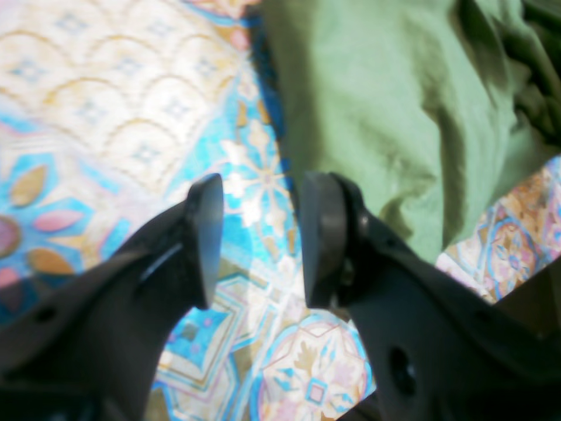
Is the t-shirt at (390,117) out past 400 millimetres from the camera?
No

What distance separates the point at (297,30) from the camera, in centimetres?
The camera is 16.9 centimetres from the point at (297,30).

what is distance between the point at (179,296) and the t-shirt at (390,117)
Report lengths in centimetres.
Around 15.8 centimetres, point to point.

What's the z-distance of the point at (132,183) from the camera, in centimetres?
I'd say 14.6 centimetres.

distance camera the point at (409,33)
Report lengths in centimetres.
20.4 centimetres.

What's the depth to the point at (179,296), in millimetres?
About 91 millimetres from the camera.

